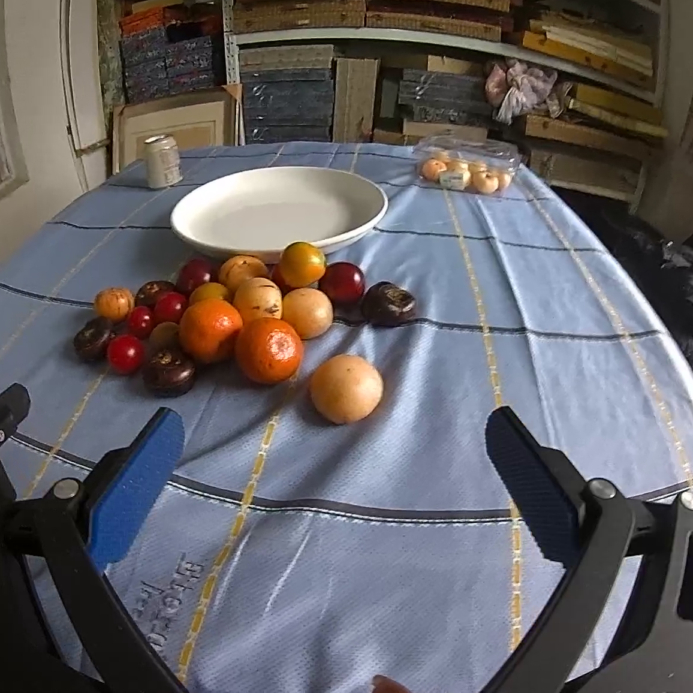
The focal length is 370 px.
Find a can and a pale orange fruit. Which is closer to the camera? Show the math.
Can: pixel (161, 160), depth ≈ 54.0 cm
Pale orange fruit: pixel (346, 388), depth ≈ 22.0 cm
Compare the depths: 22.0 < 54.0
Closer: pale orange fruit
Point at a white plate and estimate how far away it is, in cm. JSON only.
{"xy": [279, 208], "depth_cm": 46.5}
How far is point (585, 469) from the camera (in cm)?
18.4
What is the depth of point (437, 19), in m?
1.027
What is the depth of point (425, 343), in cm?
28.2
